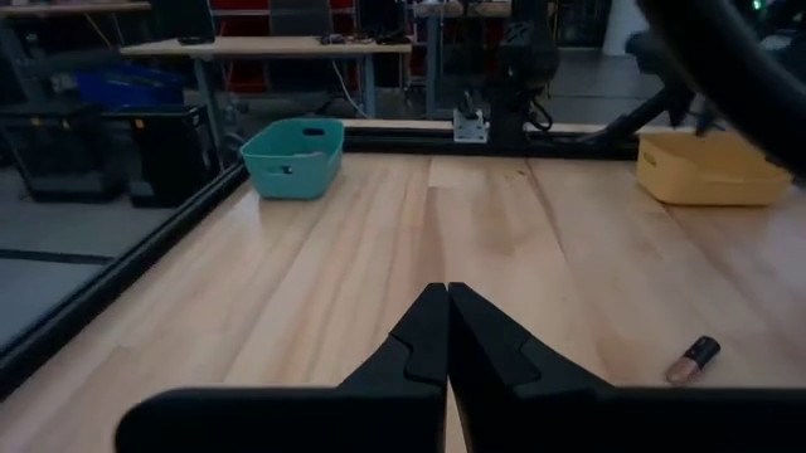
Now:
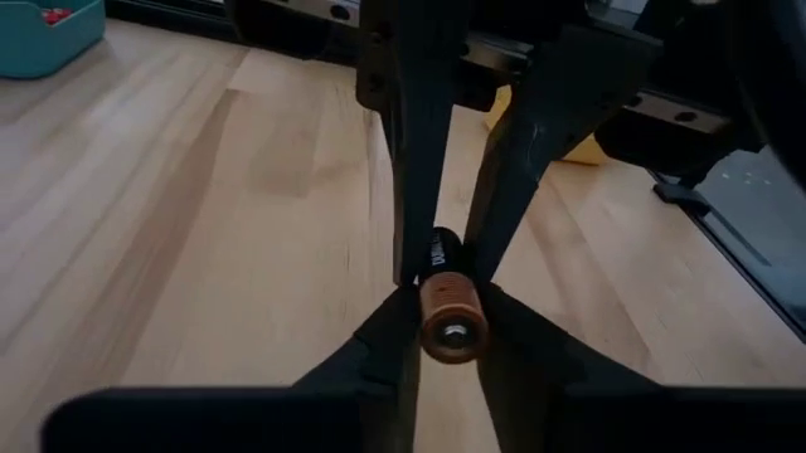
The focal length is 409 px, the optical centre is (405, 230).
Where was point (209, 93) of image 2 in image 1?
[418, 191]
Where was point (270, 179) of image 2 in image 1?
[483, 245]
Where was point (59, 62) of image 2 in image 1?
[326, 185]
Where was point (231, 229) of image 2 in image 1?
[471, 281]
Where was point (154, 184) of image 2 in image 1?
[410, 256]
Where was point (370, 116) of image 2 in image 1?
[541, 192]
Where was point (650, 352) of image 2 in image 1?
out of view
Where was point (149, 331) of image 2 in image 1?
hidden
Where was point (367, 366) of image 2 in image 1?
on the gripper
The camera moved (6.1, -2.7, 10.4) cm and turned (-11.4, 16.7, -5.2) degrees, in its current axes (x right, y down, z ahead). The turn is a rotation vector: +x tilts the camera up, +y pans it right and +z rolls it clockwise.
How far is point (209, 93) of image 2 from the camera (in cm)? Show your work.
In image 1: (418, 191)
Lens distortion: small
With the camera's turn undone = (418, 191) rotated by (11.4, -16.7, 5.2) degrees = (302, 99)
Disparity in x = 302 − 209 = 93 px
Pixels from centre = 302 − 405 = -103 px
Depth = (focal length × move right − pixels from centre × move ahead) ÷ disparity = (409 × 6.1 − (-103) × 10.4) ÷ 93 = (2494.9 − (-1071.2)) ÷ 93 = 3566.1 ÷ 93 = 38.3 cm
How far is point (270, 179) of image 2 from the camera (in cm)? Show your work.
In image 1: (483, 245)
Lens distortion: small
With the camera's turn undone = (483, 245) rotated by (11.4, -16.7, 5.2) degrees = (365, 164)
Disparity in x = 365 − 270 = 95 px
Pixels from centre = 365 − 405 = -40 px
Depth = (focal length × move right − pixels from centre × move ahead) ÷ disparity = (409 × 6.1 − (-40) × 10.4) ÷ 95 = (2494.9 − (-416)) ÷ 95 = 2910.9 ÷ 95 = 30.6 cm
